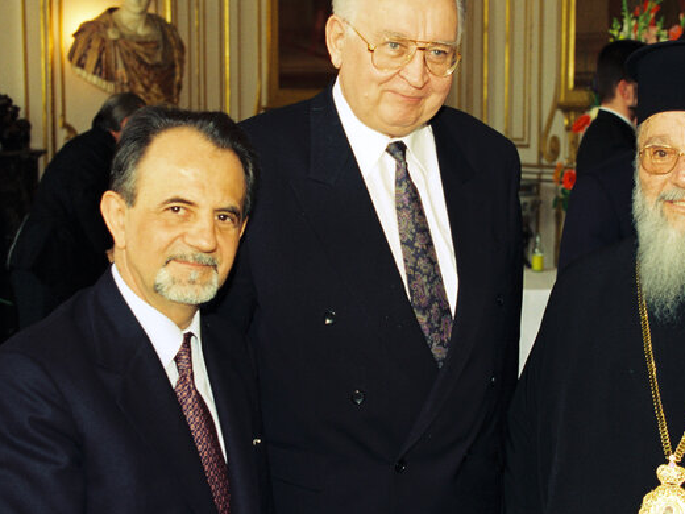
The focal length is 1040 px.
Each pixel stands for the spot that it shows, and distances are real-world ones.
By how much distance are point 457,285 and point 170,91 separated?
661 centimetres

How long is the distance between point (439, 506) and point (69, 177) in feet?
13.0

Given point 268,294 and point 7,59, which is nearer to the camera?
point 268,294

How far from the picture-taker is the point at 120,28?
850cm

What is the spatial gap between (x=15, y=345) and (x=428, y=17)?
110 cm

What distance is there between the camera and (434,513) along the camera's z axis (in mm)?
2280

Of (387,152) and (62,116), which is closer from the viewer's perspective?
(387,152)

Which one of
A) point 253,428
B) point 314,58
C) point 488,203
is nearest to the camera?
point 253,428

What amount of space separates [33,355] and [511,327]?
117 centimetres

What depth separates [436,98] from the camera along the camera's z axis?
90.8 inches

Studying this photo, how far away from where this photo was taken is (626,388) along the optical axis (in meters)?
2.24

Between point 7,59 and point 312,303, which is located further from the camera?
point 7,59

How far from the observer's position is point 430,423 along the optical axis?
88.5 inches

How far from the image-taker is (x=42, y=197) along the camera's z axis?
19.0ft

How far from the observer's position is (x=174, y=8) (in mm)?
9327

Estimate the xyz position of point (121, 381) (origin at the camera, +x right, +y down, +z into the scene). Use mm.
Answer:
(-390, 220, 1870)

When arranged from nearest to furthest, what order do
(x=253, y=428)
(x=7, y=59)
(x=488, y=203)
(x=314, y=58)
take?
(x=253, y=428), (x=488, y=203), (x=7, y=59), (x=314, y=58)

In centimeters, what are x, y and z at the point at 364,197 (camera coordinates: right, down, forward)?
(5, -14, 234)

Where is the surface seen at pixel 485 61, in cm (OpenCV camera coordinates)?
(149, -204, 1077)

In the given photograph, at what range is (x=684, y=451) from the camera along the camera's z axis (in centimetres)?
214

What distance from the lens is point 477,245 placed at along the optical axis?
7.91 feet

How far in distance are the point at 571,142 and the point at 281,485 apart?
27.5 feet

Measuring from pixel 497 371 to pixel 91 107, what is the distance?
7034 millimetres
